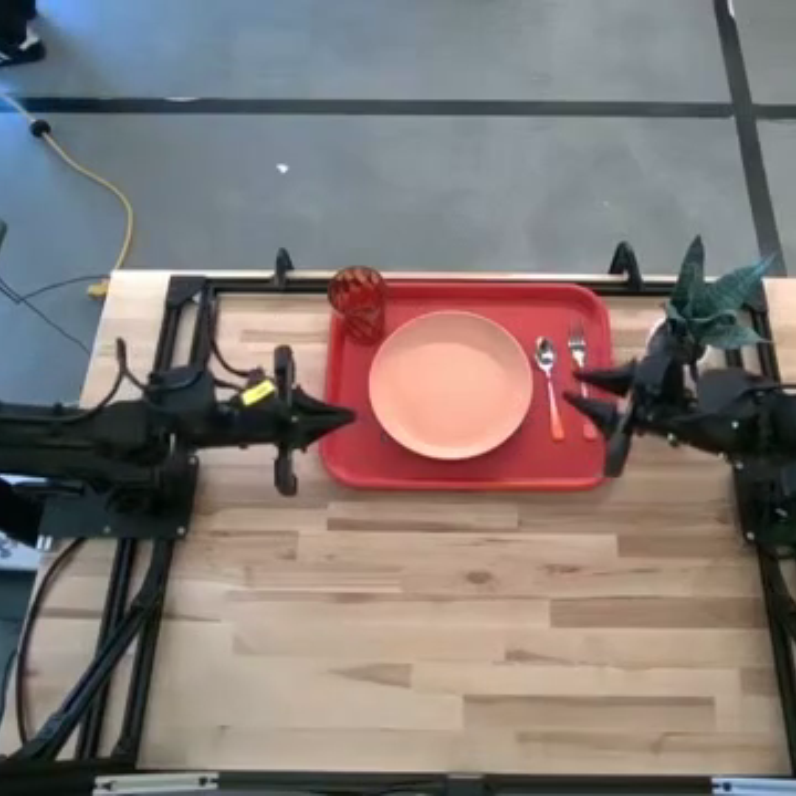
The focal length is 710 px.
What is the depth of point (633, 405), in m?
0.814
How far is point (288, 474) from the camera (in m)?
0.805
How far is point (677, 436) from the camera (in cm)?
79.9
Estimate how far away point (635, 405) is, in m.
0.830
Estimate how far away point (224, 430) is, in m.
0.829
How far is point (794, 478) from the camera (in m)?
0.903
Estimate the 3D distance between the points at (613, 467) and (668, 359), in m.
0.133
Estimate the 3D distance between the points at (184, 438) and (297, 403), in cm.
13.6
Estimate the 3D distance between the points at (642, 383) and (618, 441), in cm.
6.9
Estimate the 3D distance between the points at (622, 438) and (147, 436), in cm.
54.3
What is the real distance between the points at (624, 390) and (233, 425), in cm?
47.0
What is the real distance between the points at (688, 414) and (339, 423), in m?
0.408
